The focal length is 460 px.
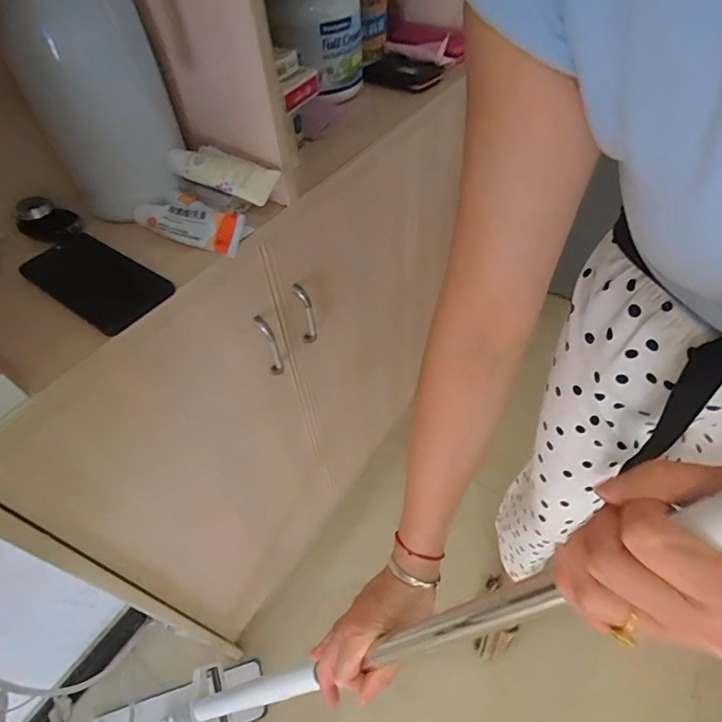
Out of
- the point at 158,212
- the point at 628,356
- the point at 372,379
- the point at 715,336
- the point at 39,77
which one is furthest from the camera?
the point at 372,379

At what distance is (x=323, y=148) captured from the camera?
24.65 inches

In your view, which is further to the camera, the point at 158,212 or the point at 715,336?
the point at 158,212

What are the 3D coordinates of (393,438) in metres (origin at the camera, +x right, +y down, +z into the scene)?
(0.089, 0.211, 1.234)

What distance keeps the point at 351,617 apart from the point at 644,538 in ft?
0.98

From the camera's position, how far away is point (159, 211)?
1.634 feet

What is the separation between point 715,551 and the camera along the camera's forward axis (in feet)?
0.61

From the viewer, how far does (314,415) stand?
91.0 cm

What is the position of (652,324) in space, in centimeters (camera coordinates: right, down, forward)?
(26.0, -3.2, 40.6)

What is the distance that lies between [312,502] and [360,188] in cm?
70.5

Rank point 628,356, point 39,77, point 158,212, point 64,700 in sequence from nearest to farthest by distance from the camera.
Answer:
1. point 628,356
2. point 158,212
3. point 39,77
4. point 64,700

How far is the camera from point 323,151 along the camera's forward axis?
623 millimetres

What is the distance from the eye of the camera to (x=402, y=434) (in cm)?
125.0

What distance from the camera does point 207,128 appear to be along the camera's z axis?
0.65m

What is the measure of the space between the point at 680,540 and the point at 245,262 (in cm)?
46.1

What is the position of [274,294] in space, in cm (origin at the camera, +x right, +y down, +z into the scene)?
(-11.5, -8.8, 60.3)

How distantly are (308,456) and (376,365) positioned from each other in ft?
0.86

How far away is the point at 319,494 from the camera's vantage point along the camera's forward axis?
1.07 metres

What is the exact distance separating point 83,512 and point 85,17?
1.723 ft

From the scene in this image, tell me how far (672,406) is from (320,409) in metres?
0.64

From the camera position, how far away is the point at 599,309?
455mm

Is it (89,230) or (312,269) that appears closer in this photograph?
(89,230)

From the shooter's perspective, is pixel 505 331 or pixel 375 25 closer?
pixel 505 331
